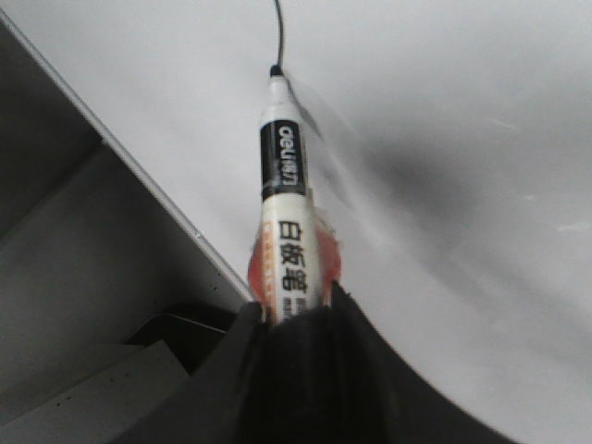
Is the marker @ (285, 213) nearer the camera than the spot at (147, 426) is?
no
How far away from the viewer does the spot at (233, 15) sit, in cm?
17 centimeters
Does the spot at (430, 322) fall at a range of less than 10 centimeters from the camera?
no
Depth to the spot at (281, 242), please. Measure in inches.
5 inches
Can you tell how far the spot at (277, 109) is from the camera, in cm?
14 centimeters
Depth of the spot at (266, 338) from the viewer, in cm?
10 centimeters
